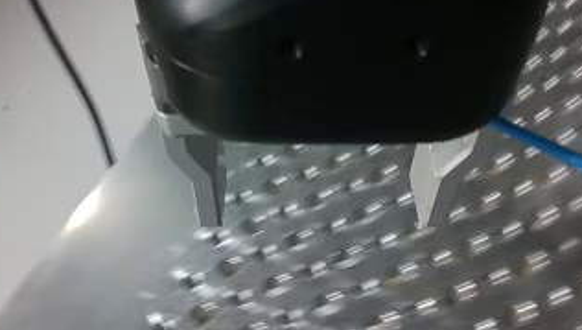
How much distance separates the camera from pixel (185, 216)? No need to be exact.

0.22 m.

Depth of pixel (253, 295) from the viewer? No need to be exact.

0.20 m.

Say the depth of pixel (505, 144). No need to be exact.

0.23 m.

Checking: how far is pixel (299, 218) from my camera right now? No need to be exact.

0.22 m.

So which is further, pixel (560, 6) or pixel (406, 205)?

Pixel (560, 6).

What depth would a depth sensor at the camera report for pixel (531, 233)? No need to be exact.

0.21 m.

Pixel (560, 6) is how far from pixel (505, 144)? No need to be exact.

0.09 m.

What is the distance between pixel (531, 233) and pixel (185, 216), measured point to point? No need to be exact.

0.13 m.

